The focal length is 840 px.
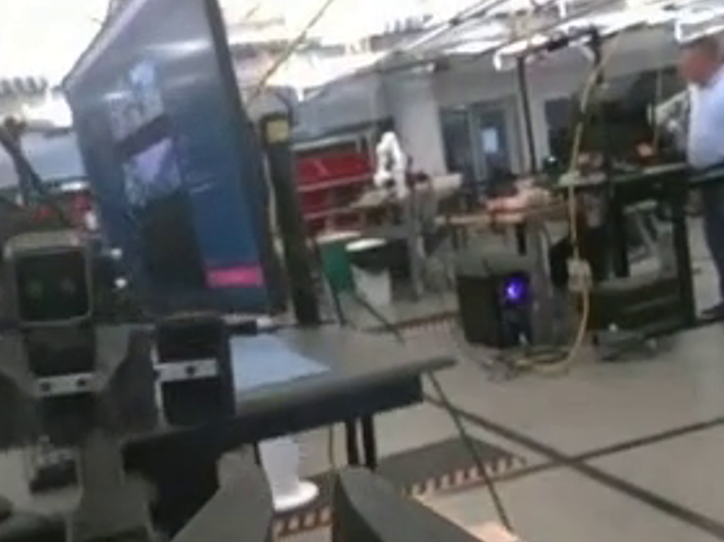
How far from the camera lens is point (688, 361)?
14.414 feet

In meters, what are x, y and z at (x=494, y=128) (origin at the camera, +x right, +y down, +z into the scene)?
(0.745, -0.823, 5.257)

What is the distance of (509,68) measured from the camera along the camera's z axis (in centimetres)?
523.3

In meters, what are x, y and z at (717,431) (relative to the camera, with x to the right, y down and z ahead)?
(1.341, 0.628, 3.446)

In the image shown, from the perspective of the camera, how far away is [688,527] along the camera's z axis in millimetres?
2720

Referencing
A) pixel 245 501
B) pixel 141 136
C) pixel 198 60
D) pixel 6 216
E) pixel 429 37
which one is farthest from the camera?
pixel 429 37

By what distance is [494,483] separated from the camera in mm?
3221

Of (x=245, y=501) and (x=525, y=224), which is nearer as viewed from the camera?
(x=245, y=501)

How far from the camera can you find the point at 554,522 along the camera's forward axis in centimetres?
286.5

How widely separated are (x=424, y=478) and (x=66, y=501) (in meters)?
2.502

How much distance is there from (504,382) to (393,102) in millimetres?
1733

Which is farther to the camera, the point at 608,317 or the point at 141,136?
the point at 608,317

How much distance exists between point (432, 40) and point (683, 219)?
1669 millimetres

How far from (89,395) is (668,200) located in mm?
4604

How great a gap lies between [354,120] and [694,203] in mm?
1853

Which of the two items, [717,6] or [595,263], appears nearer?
[595,263]

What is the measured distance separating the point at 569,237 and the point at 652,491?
6.842 ft

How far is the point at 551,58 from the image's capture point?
526.5 cm

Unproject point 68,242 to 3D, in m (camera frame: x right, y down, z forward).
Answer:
(-0.167, -0.017, 0.466)

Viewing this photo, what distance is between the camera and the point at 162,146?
1.120 meters

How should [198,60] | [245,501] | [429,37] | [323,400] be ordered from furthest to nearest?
[429,37] → [323,400] → [198,60] → [245,501]

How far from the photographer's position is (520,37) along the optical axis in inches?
205.12

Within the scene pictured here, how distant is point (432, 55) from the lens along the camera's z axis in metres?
5.074
